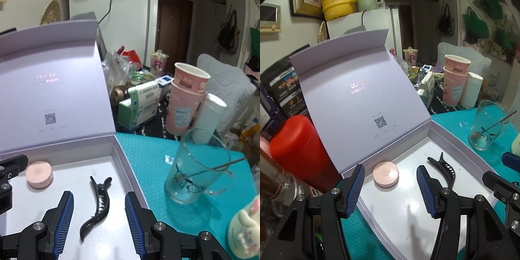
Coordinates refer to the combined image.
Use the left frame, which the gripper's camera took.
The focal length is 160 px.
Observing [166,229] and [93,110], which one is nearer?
[166,229]

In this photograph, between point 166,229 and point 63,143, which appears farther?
point 63,143

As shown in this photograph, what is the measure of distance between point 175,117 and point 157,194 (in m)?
0.198

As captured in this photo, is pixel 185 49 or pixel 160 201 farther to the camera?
pixel 185 49

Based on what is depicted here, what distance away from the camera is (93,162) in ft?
0.964

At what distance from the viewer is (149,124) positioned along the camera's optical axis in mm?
439

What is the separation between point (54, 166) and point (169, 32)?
3.863 m

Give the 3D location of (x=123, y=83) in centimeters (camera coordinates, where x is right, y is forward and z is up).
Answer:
(-1.4, 43.8, 13.1)

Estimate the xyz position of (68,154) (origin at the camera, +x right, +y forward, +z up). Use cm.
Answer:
(-11.0, 27.0, -4.3)

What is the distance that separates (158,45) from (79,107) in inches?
146.98

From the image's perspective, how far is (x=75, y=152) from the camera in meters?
0.275

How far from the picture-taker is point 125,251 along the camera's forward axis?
17.5 centimetres

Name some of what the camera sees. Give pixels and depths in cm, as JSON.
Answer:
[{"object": "teal mat", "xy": [154, 157], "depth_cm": 32.6}, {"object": "spoon", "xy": [227, 164], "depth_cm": 19.2}, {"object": "box", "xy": [122, 161], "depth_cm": 25.7}]

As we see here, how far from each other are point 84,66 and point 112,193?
0.245 metres

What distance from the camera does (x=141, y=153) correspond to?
0.330 m

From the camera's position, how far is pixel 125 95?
45.1 centimetres

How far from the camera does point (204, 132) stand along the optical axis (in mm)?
246

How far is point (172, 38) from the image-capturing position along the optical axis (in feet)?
10.503
